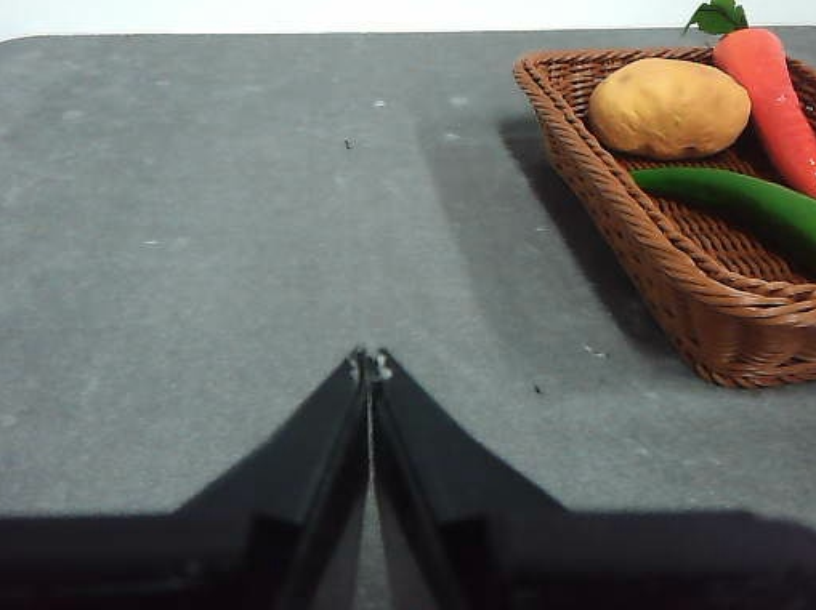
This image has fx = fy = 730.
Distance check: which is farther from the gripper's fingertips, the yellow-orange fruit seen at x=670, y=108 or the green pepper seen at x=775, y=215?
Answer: the yellow-orange fruit
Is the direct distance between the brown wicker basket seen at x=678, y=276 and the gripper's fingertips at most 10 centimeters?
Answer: nope
